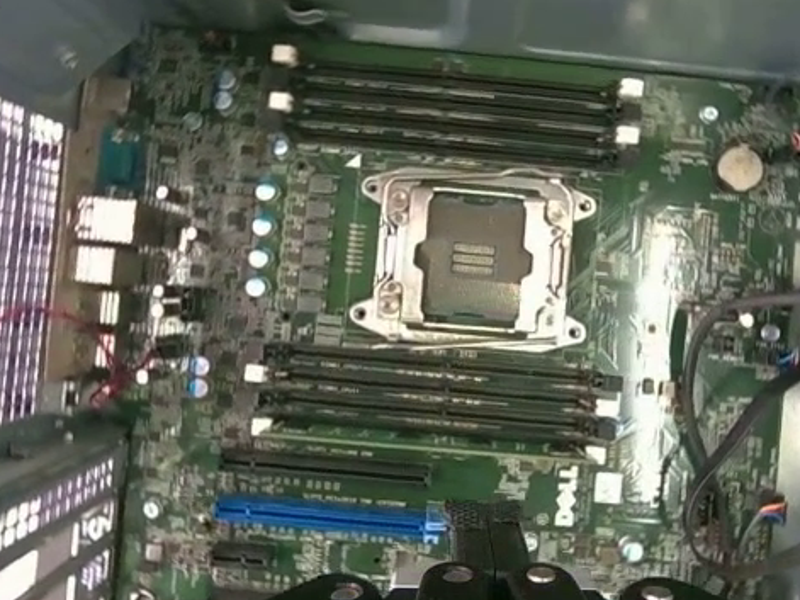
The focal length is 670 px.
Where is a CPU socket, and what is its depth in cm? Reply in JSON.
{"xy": [474, 243], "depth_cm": 29.7}
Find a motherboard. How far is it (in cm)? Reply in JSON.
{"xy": [425, 293], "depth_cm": 29.5}
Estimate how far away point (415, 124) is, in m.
0.299
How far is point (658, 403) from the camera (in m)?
0.298
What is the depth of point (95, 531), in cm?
27.3
